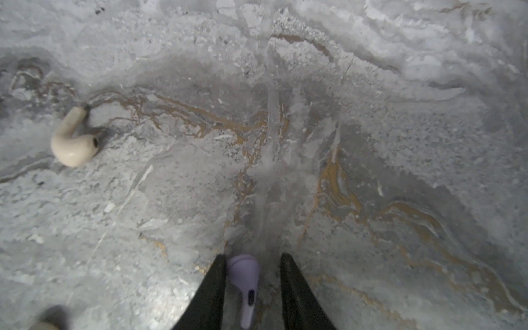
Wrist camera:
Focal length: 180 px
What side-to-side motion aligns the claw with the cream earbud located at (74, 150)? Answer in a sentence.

For the fingers to line up with the cream earbud located at (74, 150), the hand should shift 9.3cm to the left.

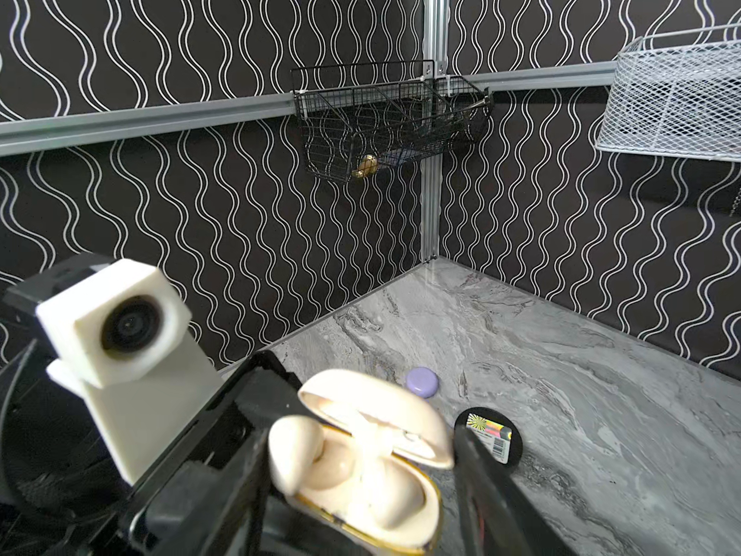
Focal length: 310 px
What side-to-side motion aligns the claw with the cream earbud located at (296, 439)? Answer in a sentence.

For the fingers to line up with the cream earbud located at (296, 439), the hand should shift 2.0cm to the left.

